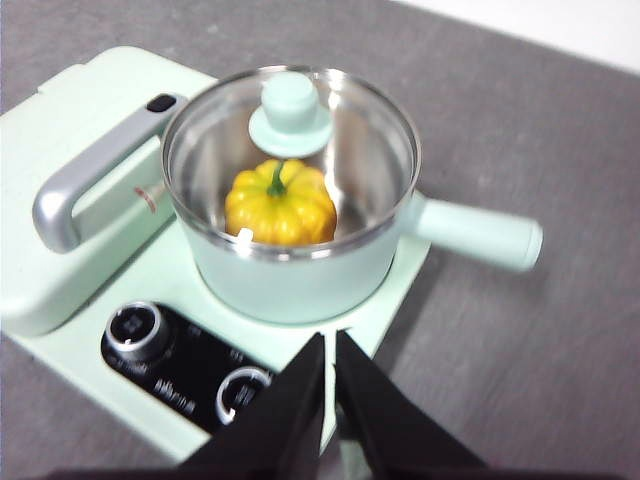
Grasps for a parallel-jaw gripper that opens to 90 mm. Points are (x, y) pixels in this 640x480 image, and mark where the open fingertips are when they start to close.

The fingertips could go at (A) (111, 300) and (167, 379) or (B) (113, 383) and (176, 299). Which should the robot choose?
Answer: A

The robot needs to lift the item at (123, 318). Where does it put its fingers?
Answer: [[106, 305], [178, 370]]

